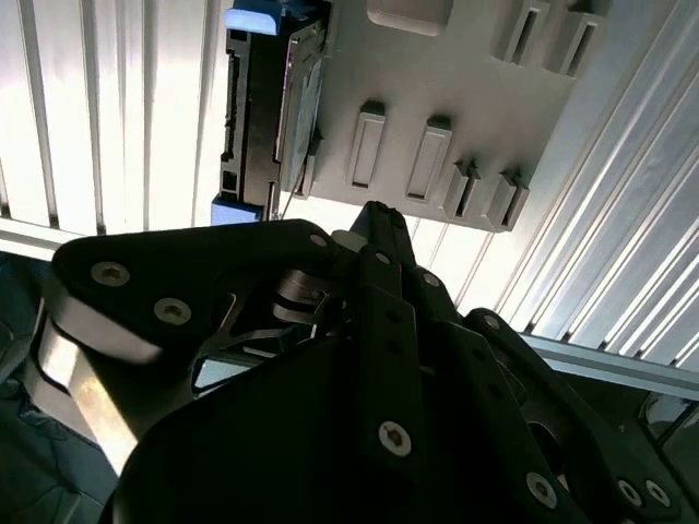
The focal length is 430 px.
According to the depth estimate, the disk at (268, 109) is 16 cm from the camera.
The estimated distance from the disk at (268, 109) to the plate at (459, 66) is 18 cm.
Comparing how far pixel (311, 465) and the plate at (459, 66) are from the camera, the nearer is pixel (311, 465).
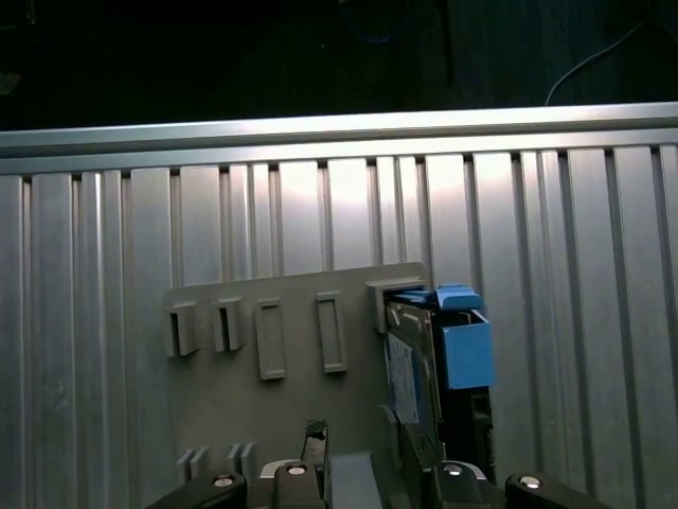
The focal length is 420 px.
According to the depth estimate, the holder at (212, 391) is 32 cm from the camera.
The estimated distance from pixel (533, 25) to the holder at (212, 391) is 129 cm.
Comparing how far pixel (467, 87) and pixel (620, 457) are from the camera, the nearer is pixel (620, 457).
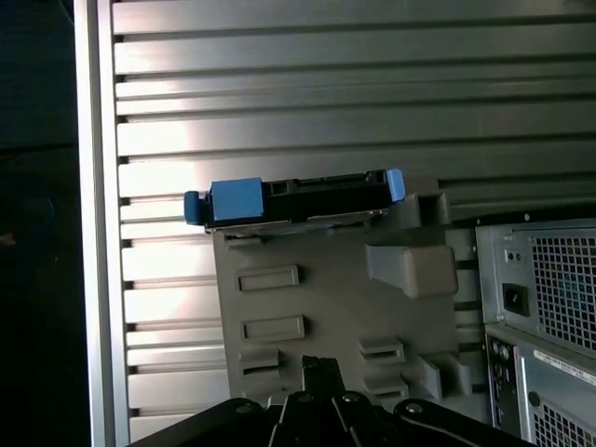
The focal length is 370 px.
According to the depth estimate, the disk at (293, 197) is 20 cm from the camera.
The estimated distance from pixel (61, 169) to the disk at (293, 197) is 118 cm.
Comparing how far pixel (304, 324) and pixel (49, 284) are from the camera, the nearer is pixel (304, 324).
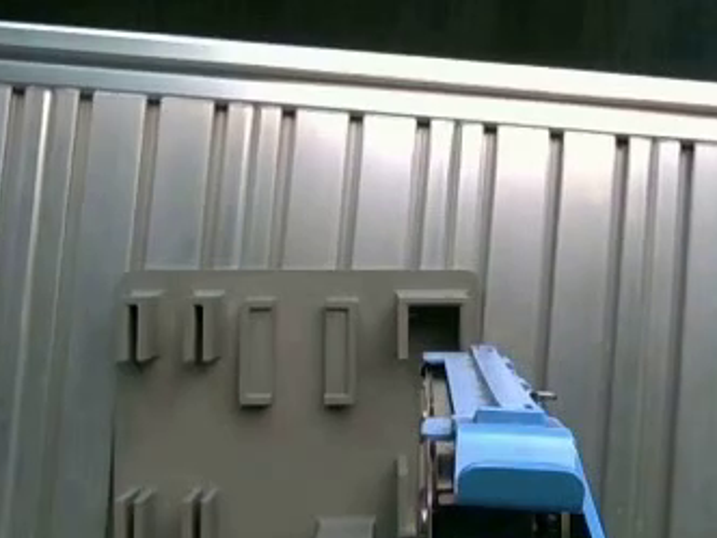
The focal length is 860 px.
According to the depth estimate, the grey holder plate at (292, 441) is 50 cm from the camera.
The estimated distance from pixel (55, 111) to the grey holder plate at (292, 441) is 24 cm.
